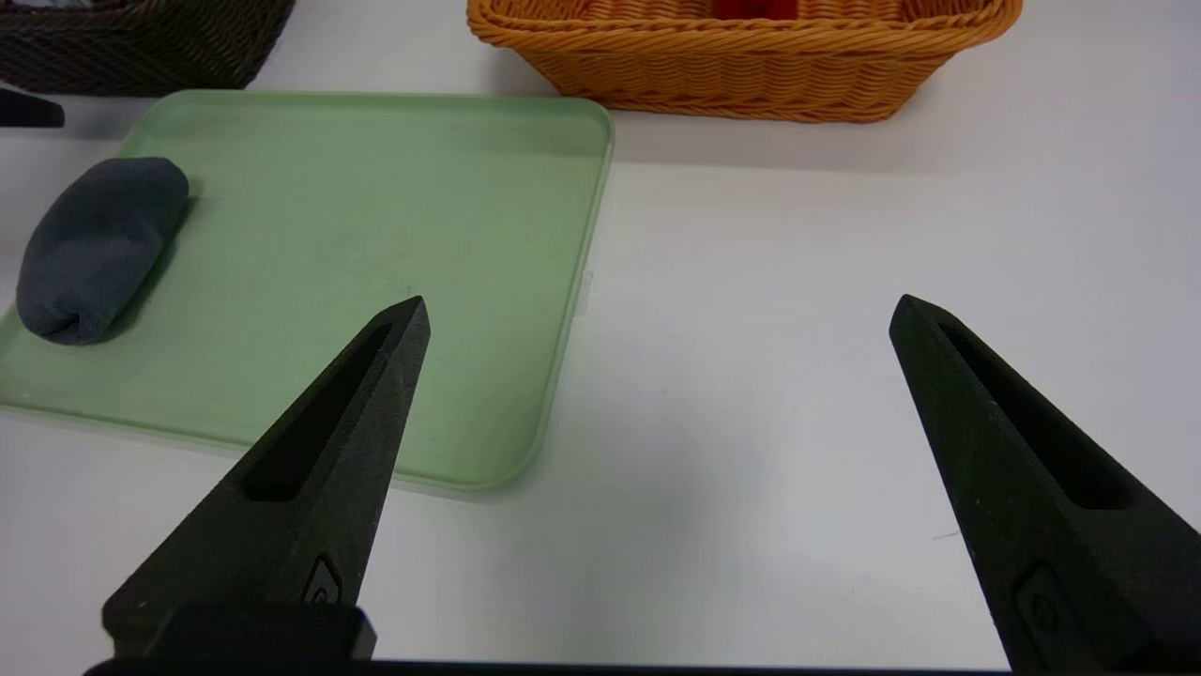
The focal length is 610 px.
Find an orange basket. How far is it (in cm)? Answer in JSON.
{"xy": [640, 54], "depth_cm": 33.4}
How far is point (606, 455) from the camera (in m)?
0.31
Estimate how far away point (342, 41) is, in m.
0.50
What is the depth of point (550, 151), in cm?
40.8
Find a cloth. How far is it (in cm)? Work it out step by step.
Pixel: (110, 223)
Endpoints: (37, 334), (153, 157)
Size in pixels = √((153 - 37)² + (334 - 157)²) = 212 px
Real size ≈ 13.0 cm
Distance from the camera = focal length × real size / size in pixels = 610 × 13.0 / 212 = 37.4 cm
